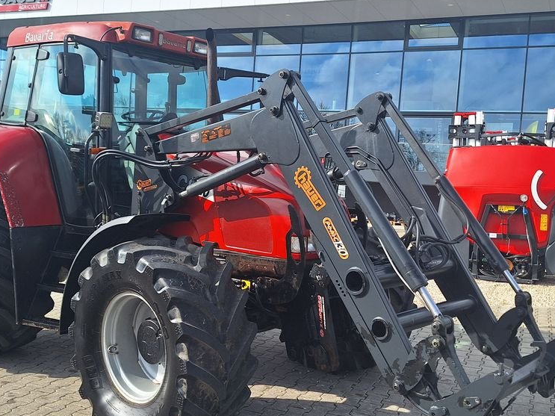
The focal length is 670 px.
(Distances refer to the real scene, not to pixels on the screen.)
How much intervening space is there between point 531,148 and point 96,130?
747 centimetres

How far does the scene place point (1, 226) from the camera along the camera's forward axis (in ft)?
16.1

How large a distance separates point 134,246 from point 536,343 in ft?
7.73

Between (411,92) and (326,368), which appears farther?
(411,92)

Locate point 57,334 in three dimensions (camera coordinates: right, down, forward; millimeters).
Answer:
(-1995, 1152, 6158)

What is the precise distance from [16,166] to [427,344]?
3281 millimetres

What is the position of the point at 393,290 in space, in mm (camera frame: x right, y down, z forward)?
(764, 546, 4441)

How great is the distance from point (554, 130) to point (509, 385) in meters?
10.8

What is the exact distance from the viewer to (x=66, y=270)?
5.11m

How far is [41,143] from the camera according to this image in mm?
5159

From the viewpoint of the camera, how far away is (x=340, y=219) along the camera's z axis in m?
3.53

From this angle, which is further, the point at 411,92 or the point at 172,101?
the point at 411,92

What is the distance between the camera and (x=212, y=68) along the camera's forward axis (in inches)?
205

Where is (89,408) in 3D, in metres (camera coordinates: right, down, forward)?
(-1.23, 1.32, 4.45)

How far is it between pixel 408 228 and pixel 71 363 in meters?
2.92

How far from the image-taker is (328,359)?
17.0 ft

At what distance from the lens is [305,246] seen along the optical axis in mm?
4172

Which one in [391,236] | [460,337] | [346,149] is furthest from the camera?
[460,337]

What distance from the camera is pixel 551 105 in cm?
1894

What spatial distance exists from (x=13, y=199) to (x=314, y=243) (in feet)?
7.96

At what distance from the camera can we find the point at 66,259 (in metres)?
5.01

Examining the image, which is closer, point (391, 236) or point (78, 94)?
point (391, 236)

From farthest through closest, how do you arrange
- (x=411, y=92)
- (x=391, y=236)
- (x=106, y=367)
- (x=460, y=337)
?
(x=411, y=92) → (x=460, y=337) → (x=106, y=367) → (x=391, y=236)
